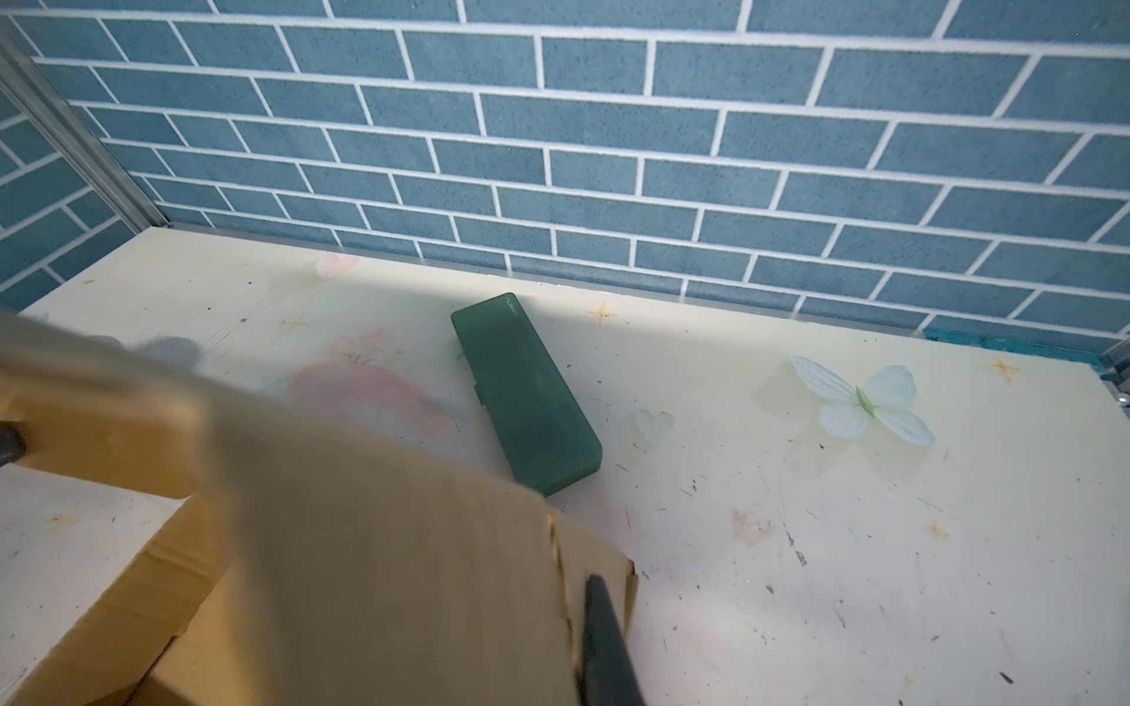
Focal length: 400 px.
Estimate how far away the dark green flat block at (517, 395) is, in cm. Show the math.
Real size ≈ 6.9 cm
Edge pixels: (486, 411), (561, 374)
Size in the image = √((561 − 486)² + (411 − 374)²) = 84 px
Distance = focal length × real size / size in the image = 400 × 6.9 / 84 = 32.9 cm
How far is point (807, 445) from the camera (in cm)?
33.0
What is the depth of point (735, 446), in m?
0.330
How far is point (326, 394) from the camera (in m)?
0.373
